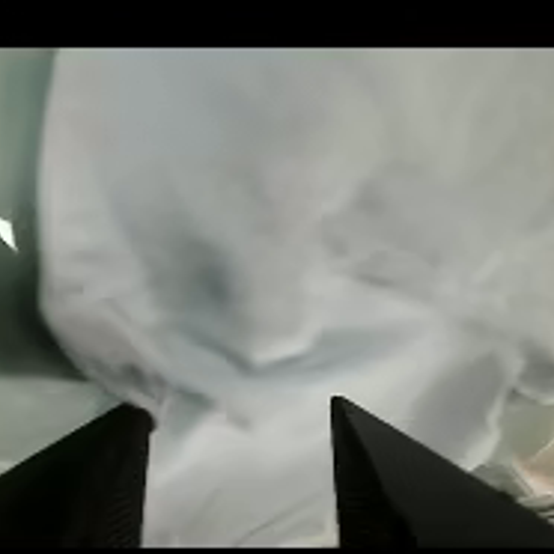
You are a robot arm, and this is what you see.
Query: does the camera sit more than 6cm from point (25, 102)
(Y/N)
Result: Y.
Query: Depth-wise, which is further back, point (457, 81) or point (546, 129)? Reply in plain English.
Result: Of point (457, 81) and point (546, 129), the more remote from the camera is point (546, 129).
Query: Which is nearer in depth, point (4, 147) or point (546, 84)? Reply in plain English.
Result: Comparing how far point (4, 147) and point (546, 84) are from the camera, the nearer is point (4, 147).
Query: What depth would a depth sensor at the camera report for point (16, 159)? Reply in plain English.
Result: The range from the camera to point (16, 159) is 11.6cm.
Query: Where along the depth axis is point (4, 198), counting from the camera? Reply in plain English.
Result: Seen from the camera, point (4, 198) lies at a depth of 12.0cm.
